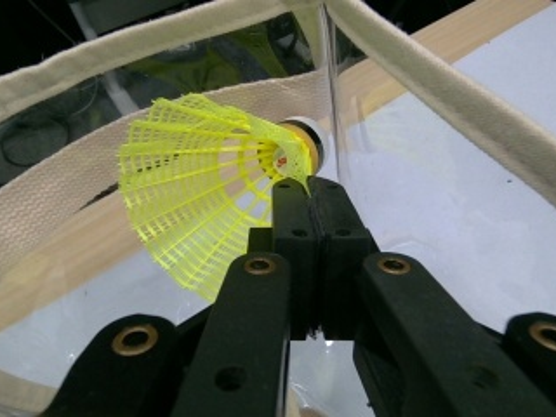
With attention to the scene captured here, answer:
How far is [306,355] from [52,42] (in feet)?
5.211

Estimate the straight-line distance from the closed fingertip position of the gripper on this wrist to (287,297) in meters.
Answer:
0.047

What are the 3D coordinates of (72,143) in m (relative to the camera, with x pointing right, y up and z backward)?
(-0.084, 0.026, -0.153)

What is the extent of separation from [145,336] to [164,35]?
0.332ft

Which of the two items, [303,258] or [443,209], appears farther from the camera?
[443,209]

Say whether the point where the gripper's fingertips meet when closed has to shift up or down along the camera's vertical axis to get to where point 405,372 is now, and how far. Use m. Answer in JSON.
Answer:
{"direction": "down", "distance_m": 0.023}

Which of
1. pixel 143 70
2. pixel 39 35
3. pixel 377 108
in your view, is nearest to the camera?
pixel 143 70

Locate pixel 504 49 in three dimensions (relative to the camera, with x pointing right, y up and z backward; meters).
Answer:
(0.260, 0.182, -0.427)

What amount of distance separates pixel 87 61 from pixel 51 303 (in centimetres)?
22.9

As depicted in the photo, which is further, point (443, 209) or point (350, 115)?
point (350, 115)

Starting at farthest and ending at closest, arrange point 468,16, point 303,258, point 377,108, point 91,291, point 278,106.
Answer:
1. point 468,16
2. point 377,108
3. point 91,291
4. point 278,106
5. point 303,258

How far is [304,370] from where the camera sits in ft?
0.767

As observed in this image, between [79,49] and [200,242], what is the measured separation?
3.45 inches

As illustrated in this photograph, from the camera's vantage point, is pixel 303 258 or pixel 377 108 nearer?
pixel 303 258

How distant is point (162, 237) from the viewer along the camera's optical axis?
6.53 inches

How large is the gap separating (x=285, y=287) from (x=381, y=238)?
0.775ft

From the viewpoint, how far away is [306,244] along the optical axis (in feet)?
0.276

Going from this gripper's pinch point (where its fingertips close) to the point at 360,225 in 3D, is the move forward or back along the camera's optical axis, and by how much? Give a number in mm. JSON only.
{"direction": "back", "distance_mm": 21}

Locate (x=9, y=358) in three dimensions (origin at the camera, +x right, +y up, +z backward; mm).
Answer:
(-188, -105, -263)

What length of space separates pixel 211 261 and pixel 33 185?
0.077 meters

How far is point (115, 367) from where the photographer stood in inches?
2.16

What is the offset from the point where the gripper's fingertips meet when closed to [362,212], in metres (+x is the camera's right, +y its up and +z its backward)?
(0.058, -0.002, -0.196)

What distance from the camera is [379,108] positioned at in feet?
1.265

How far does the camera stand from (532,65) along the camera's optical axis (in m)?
0.408

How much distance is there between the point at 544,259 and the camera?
27.1cm

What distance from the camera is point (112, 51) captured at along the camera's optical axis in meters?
0.126

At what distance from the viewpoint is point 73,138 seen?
0.154 metres
